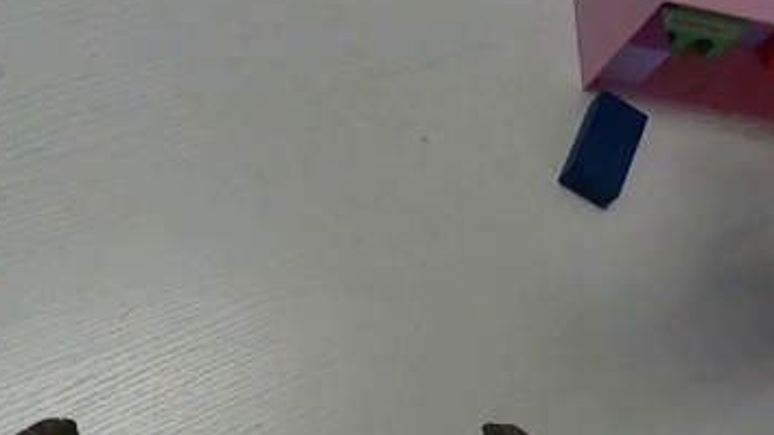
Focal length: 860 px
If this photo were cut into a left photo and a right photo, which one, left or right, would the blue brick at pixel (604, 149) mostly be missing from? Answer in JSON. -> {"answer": "left"}
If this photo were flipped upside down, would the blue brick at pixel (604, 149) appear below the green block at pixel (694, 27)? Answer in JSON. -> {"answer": "no"}
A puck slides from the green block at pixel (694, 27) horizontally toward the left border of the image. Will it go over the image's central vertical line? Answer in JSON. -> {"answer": "yes"}
